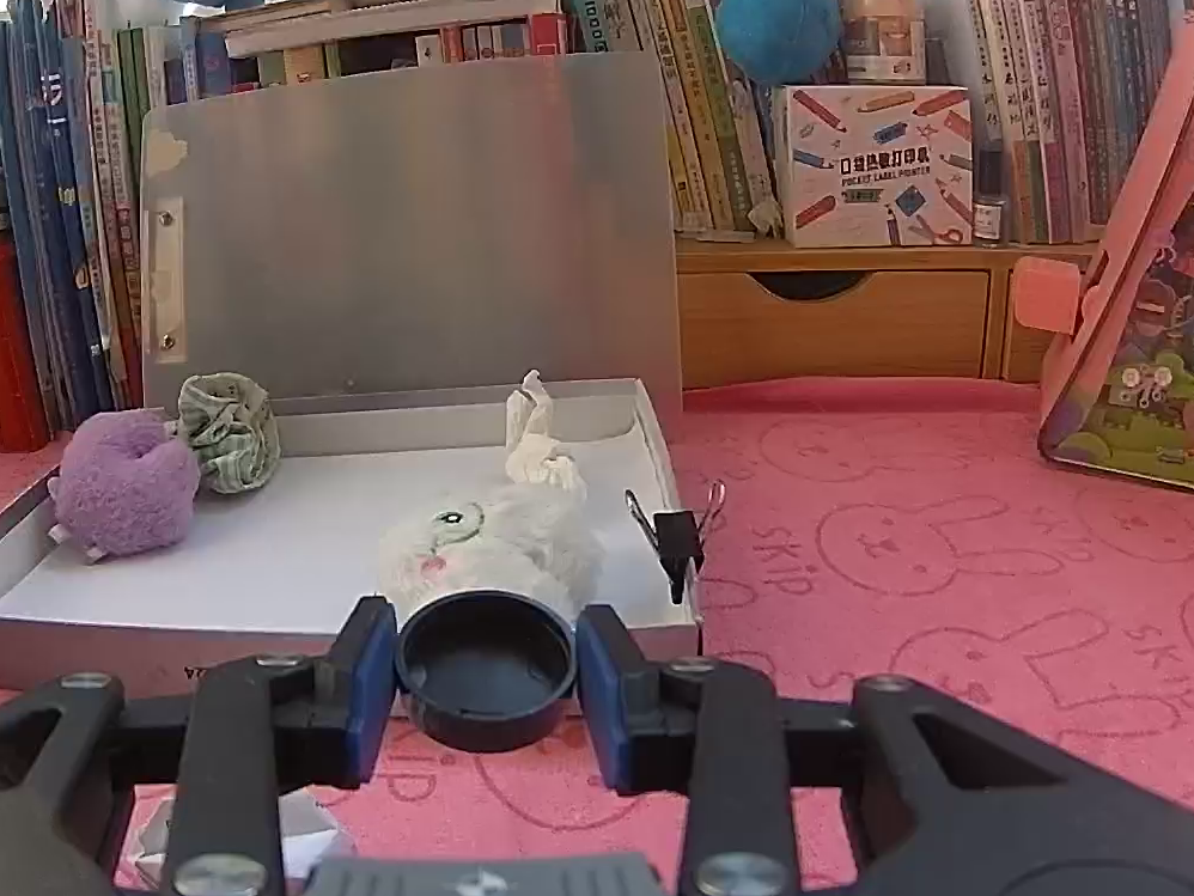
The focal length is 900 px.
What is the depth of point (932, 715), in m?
0.079
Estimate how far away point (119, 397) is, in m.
0.559
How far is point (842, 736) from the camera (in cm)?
8.3
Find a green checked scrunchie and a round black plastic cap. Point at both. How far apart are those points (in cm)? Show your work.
Green checked scrunchie: pixel (231, 431), depth ≈ 45.2 cm
Round black plastic cap: pixel (483, 663), depth ≈ 14.4 cm
Difference in the image plane ≈ 13.4 cm
Depth difference = 45.2 - 14.4 = 30.8 cm
Straight-line distance = sqrt(difference in the image plane^2 + depth difference^2) = sqrt(13.4^2 + 30.8^2) = 33.6 cm
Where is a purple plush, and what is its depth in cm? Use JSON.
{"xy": [125, 485], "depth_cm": 39.0}
